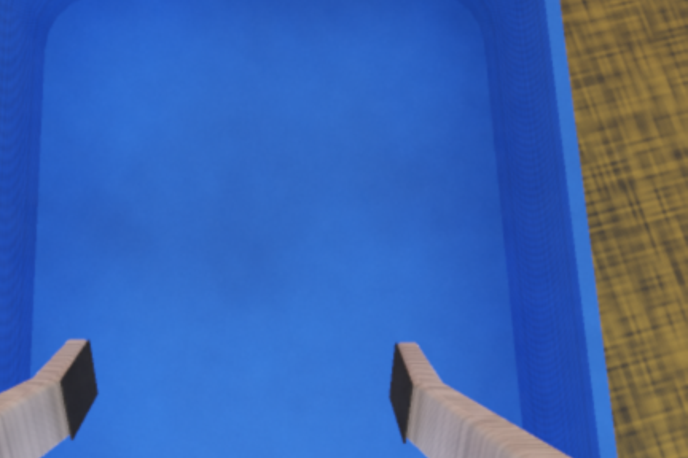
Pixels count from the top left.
Is the spot at pixel column 132, row 118 rightward of where the gripper currently is?
No

The spot at pixel column 367, row 457, left of the hand or right of it?
right

Would you say the bin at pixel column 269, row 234 is less than 5 in from the gripper's fingertips?
Yes

Q: lateral offset of the spot at pixel column 287, row 61 from the end effector's fingertips. I need it in inches. Count right as positive.
0.5

Relative to the claw's center line in the wrist camera, how far up or down is the spot at pixel column 367, row 457, in inches? Count up as positive.
-2.6

